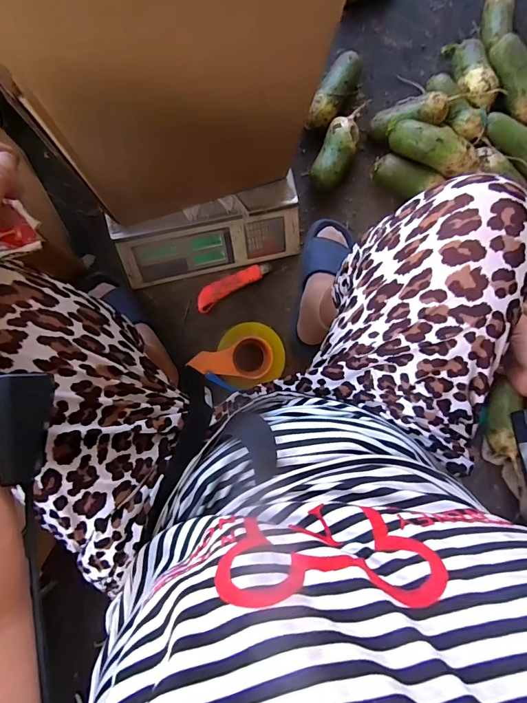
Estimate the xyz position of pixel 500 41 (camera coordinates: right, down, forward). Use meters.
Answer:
(0.448, -0.585, 0.721)

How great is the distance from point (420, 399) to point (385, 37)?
827mm

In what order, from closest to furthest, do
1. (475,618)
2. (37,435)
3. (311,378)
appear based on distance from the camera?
(475,618), (37,435), (311,378)

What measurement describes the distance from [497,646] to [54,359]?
31.9 centimetres

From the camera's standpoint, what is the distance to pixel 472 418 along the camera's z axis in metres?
0.382

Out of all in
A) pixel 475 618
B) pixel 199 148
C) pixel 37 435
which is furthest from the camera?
pixel 199 148

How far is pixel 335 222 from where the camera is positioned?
76.0cm

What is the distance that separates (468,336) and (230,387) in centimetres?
45.1

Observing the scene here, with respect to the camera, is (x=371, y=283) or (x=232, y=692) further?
(x=371, y=283)

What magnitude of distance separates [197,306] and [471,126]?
0.633 metres

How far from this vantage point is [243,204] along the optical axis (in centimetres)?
65.8

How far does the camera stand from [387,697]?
14.9cm

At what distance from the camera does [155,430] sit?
356mm

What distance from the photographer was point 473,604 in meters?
0.184

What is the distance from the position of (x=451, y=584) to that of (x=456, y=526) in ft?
0.126

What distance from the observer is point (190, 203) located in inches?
25.66

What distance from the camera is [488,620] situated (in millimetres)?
179

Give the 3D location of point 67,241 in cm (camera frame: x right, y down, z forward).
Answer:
(-37.0, -20.9, 72.2)

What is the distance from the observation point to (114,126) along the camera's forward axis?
50.1 cm

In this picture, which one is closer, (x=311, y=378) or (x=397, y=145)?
(x=311, y=378)

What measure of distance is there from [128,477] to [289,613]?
8.32 inches

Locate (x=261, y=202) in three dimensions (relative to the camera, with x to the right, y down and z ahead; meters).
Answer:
(-0.004, -0.260, 0.666)

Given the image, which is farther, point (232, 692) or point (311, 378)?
point (311, 378)
